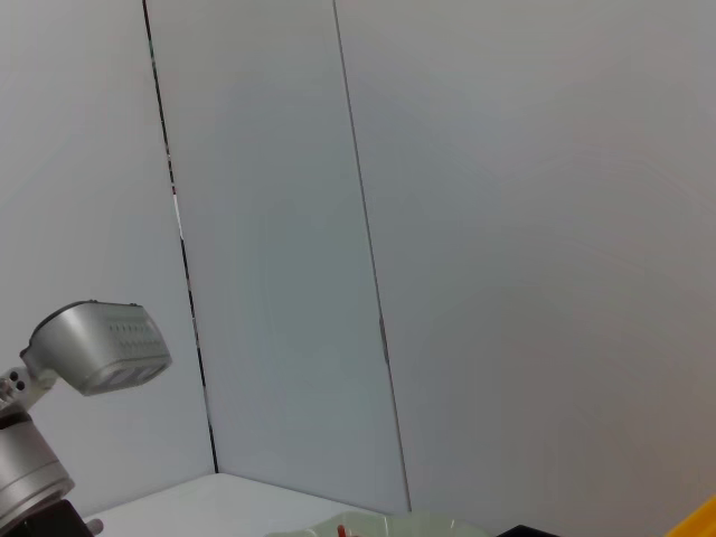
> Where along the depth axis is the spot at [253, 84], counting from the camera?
It's roughly 80.2 cm from the lens.
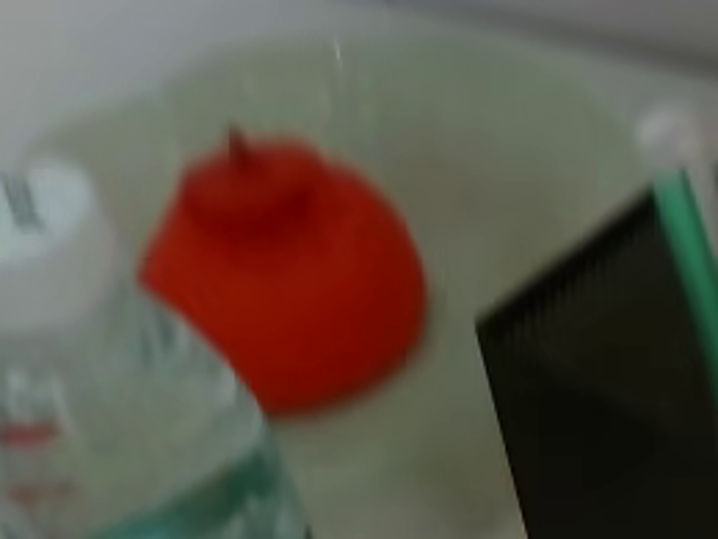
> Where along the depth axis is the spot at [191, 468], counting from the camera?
It's roughly 32.6 cm from the lens.
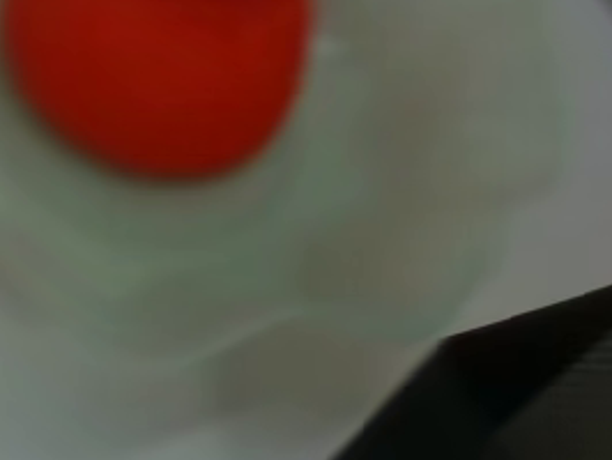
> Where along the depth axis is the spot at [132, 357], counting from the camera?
It's roughly 36.2 cm from the lens.
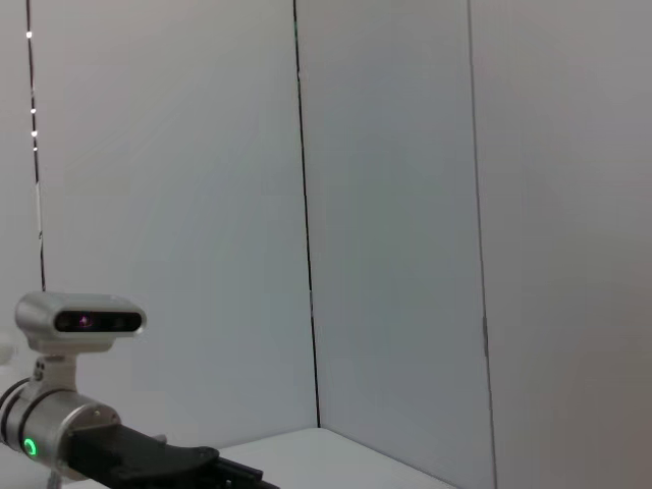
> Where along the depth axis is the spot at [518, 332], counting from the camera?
It's roughly 65.1 cm from the lens.
